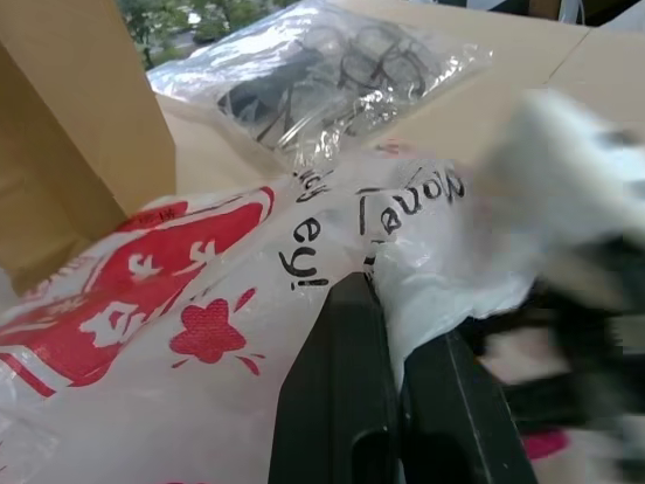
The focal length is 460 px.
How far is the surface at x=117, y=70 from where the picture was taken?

29.9 centimeters

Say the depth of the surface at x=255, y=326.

11.1 centimeters

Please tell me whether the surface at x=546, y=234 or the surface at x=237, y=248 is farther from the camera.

The surface at x=237, y=248

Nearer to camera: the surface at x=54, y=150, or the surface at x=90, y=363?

The surface at x=90, y=363

